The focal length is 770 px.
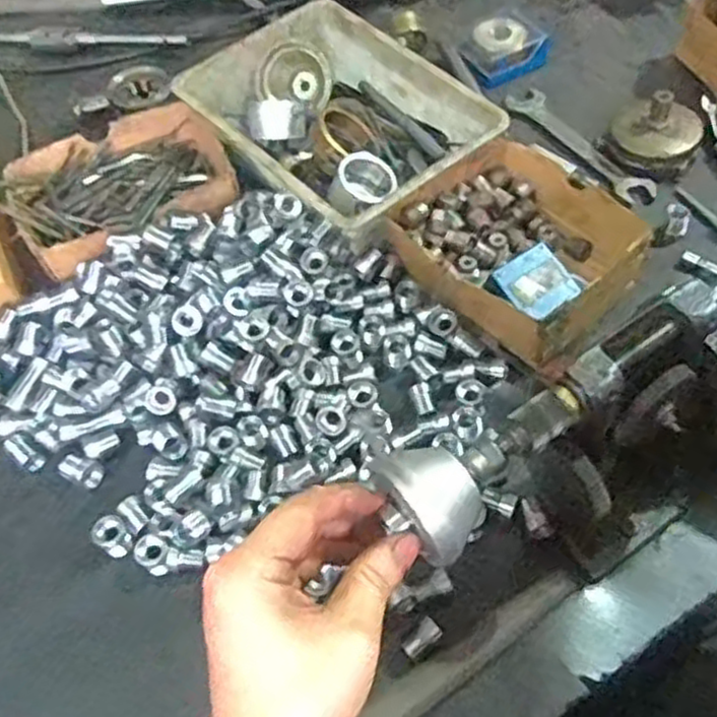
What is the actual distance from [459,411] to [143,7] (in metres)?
0.625

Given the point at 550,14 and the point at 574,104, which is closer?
the point at 574,104

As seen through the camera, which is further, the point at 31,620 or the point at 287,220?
the point at 287,220

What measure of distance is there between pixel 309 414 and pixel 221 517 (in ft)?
0.310

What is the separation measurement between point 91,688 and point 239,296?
0.278 m

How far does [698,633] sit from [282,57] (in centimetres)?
59.8

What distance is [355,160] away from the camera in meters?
0.616

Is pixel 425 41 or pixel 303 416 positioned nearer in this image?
pixel 303 416

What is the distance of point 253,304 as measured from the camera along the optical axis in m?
0.576

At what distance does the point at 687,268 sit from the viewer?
59.3 centimetres

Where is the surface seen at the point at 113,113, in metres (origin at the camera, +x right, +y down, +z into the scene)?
(-0.227, -0.227, 0.749)

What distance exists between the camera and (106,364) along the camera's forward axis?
58.2cm

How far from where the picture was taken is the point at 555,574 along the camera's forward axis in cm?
46.2

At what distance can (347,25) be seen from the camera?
0.721 metres

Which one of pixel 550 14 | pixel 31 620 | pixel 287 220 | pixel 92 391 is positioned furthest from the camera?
pixel 550 14

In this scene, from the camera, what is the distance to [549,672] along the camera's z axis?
0.429 meters

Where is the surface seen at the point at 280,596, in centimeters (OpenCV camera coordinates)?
(-2.8, 8.8, 28.2)

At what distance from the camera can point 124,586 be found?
491mm

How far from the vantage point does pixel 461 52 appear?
78.2 centimetres

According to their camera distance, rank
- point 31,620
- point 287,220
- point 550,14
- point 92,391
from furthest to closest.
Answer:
point 550,14 > point 287,220 > point 92,391 > point 31,620

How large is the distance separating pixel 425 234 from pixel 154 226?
0.207 meters

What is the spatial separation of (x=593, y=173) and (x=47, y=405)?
0.480 m

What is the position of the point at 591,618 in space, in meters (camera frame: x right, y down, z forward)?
(0.140, 0.157, 0.449)
